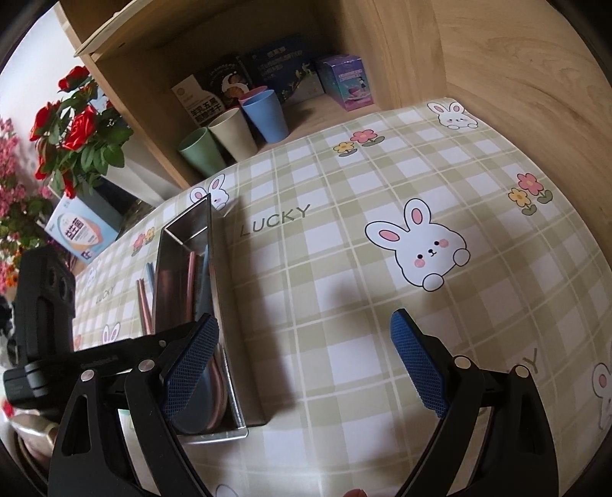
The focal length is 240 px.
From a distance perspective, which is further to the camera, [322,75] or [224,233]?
[322,75]

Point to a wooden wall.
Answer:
(516, 56)

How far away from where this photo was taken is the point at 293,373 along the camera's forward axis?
0.170 meters

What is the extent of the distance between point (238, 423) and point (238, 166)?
37.9cm

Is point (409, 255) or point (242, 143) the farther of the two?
point (242, 143)

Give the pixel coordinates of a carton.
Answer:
(81, 233)

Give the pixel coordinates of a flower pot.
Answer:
(77, 130)

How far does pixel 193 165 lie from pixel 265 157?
156mm

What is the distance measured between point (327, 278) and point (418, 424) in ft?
0.477

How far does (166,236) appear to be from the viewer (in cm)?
30.1

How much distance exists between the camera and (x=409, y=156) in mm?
261

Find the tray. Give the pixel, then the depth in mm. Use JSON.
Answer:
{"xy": [187, 230], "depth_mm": 320}

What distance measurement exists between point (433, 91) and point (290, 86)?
1.220 feet

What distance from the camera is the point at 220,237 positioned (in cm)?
27.0

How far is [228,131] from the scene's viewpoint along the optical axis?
39.1 cm

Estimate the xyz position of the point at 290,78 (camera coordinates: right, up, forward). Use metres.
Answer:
(-0.030, 0.460, 0.496)

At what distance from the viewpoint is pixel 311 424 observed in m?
0.141

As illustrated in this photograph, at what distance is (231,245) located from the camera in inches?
11.07

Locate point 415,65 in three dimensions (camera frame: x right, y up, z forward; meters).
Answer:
(0.194, 0.322, 0.271)

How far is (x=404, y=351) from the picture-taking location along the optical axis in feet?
0.303

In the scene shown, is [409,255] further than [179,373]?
Yes
